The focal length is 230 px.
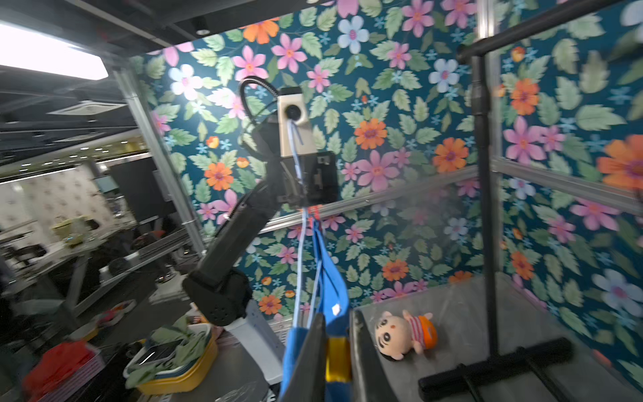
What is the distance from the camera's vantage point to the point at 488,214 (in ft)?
1.396

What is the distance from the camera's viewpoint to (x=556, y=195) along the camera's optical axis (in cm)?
56.4

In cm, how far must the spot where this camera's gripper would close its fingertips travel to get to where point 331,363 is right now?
2.5

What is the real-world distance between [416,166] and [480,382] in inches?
21.90

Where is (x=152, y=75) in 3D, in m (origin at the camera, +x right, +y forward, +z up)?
(-0.518, 0.647, 0.323)

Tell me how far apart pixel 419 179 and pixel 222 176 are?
65.9 centimetres

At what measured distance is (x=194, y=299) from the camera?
1.483 ft

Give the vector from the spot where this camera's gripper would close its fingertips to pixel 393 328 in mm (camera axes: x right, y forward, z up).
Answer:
(173, 547, -302)

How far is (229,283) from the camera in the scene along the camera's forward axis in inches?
18.77

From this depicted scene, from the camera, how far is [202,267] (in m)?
0.439

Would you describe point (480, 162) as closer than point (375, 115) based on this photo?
Yes

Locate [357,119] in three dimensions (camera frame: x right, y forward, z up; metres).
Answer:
(0.080, 0.701, 0.222)

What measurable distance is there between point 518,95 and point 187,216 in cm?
104.6

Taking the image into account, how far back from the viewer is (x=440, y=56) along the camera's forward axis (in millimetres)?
656

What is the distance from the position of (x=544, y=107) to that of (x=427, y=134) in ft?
0.900

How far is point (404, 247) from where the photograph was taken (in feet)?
2.791

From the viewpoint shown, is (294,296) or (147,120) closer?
(147,120)

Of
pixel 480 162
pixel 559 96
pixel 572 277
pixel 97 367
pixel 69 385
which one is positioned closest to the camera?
pixel 480 162

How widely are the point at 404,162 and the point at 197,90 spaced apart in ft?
2.191

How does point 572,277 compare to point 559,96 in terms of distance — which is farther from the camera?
point 572,277

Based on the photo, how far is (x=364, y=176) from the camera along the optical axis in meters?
0.756

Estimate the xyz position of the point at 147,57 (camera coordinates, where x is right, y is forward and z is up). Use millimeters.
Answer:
(-522, 633, 363)

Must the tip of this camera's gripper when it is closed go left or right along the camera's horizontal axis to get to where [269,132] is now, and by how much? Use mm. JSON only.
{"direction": "left", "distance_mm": 102}

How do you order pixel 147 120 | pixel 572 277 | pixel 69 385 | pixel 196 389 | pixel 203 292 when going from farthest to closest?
pixel 69 385
pixel 196 389
pixel 147 120
pixel 572 277
pixel 203 292

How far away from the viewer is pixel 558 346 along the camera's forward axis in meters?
0.546

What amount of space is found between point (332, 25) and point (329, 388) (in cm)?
74.7

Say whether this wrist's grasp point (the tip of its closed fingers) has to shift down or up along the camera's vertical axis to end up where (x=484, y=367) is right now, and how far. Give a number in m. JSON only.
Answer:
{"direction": "down", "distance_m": 0.338}
